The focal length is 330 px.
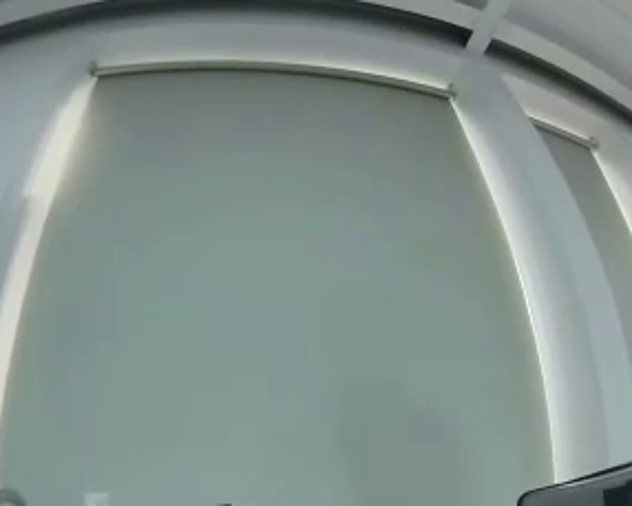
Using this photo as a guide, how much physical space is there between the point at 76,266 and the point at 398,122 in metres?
1.28

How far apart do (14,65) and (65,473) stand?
153.1 centimetres

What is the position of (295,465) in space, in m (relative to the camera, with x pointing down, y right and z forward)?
(0.459, -0.028, 0.635)

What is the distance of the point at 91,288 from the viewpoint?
0.73 metres

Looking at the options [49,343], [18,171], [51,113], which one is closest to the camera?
[49,343]

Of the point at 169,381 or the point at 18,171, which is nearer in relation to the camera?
the point at 169,381

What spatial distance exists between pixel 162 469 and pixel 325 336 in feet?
1.64

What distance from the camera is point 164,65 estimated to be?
4.187 feet

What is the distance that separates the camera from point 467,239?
3.758 ft

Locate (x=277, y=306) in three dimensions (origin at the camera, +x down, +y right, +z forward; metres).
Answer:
(0.132, -0.095, 0.833)

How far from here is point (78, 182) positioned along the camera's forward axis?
0.91 meters

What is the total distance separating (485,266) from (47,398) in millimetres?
1327

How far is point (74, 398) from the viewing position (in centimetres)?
57.5

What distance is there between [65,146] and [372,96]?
1217 mm

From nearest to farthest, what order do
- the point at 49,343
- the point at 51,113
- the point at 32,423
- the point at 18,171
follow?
the point at 32,423
the point at 49,343
the point at 18,171
the point at 51,113

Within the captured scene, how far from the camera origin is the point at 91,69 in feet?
3.91

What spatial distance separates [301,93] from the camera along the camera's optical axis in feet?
4.45

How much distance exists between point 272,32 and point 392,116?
0.57 meters

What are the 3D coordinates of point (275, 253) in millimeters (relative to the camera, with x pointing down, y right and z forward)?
(-2, -109, 917)

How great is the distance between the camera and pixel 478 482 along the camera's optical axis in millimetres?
723

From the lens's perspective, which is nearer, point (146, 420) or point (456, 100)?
point (146, 420)

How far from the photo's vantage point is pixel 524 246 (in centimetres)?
116.5
